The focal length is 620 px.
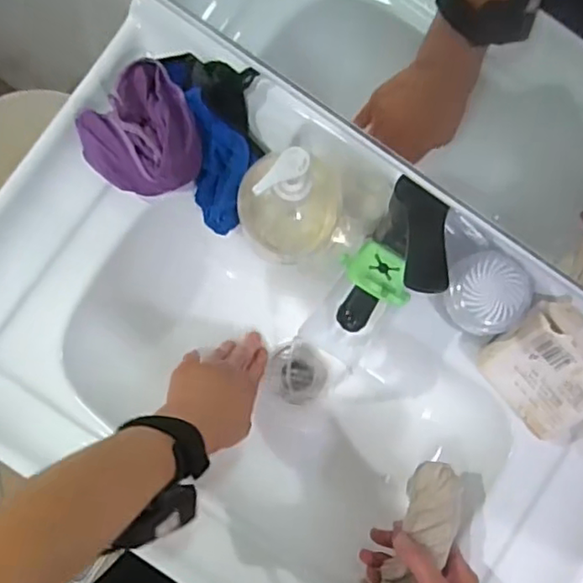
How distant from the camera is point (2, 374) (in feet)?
1.749

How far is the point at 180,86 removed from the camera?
1.783 feet

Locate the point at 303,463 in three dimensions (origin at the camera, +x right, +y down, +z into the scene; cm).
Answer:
(1.2, 17.5, 61.2)

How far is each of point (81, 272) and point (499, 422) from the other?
15.96 inches

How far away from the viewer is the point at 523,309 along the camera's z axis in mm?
507

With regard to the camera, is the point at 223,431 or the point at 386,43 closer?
the point at 223,431

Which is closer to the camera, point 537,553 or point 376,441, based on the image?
point 537,553

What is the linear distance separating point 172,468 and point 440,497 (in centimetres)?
23.1

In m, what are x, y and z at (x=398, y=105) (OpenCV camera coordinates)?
(0.100, -0.172, 0.597)

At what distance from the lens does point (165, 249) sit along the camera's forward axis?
602 mm

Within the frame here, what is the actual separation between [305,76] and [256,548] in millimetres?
454

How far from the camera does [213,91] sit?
1.817ft

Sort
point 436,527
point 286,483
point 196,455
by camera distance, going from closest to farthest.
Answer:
point 196,455 → point 436,527 → point 286,483

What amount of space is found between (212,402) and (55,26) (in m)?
0.816

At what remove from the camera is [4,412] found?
52.5cm

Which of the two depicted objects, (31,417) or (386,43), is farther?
(386,43)

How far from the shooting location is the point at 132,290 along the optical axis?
0.592 m

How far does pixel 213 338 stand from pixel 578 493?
0.376m

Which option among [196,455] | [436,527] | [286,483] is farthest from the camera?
[286,483]

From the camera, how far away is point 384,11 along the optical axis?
0.606 meters

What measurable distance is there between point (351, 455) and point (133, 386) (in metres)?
0.229

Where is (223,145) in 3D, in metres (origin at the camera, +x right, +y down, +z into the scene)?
(-0.058, -0.123, 0.542)

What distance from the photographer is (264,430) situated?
2.040 feet
